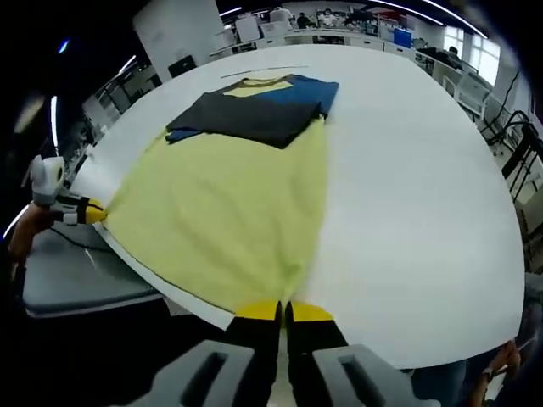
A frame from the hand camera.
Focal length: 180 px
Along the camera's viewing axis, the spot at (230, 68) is 0.509 metres out.
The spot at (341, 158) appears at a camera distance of 0.172 metres.
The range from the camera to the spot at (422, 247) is 0.114 metres.
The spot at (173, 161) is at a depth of 0.229 metres.
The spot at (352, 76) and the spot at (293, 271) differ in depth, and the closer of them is the spot at (293, 271).
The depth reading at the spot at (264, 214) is 0.152 metres.
